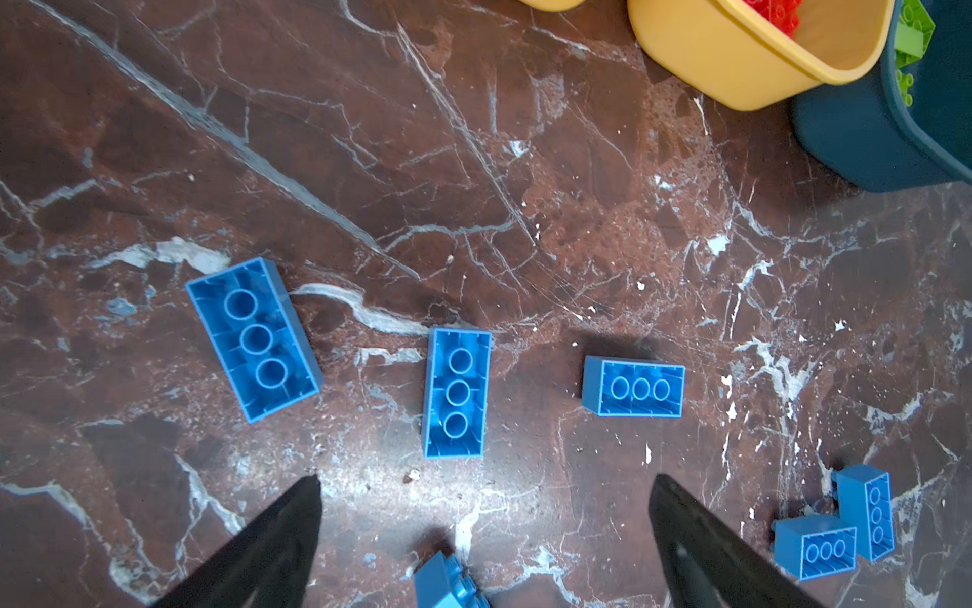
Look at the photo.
> If you guide a person sharing the camera's view toward the outer yellow tub at [717, 45] by clock directions, with 12 straight ahead, is it closer to 9 o'clock or 3 o'clock?
3 o'clock
> From the camera's viewpoint, on which side of the blue brick at [629, 387] is the blue lego at [241, 298] located: right or left?
left
> If you pull the outer yellow tub at [717, 45] toward the centre of the photo, on which side of it are you, right or left?
left
> Which way, right or left in the image, would the blue lego at [241, 298] be shoved if the blue brick at [629, 387] were pushed straight into it?
left
